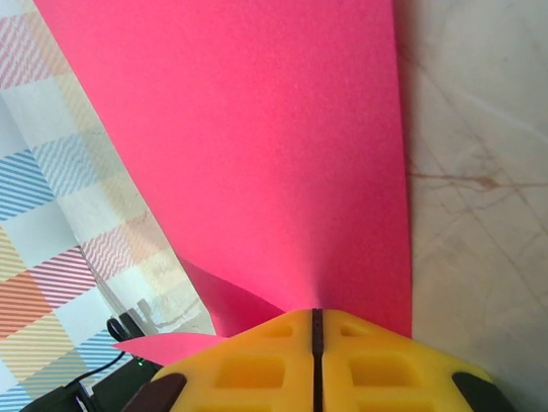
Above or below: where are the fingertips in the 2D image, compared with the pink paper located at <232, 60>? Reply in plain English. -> In the 2D image, the fingertips are below the pink paper located at <232, 60>.
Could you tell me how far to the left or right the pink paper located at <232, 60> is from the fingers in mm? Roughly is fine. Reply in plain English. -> 16mm to the left to line up with the pink paper located at <232, 60>.
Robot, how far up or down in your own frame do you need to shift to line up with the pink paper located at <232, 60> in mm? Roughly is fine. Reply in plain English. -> It's 60mm up.
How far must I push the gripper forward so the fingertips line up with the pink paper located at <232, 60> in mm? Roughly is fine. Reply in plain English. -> 5mm or so.
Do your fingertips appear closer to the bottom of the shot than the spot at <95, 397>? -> No.
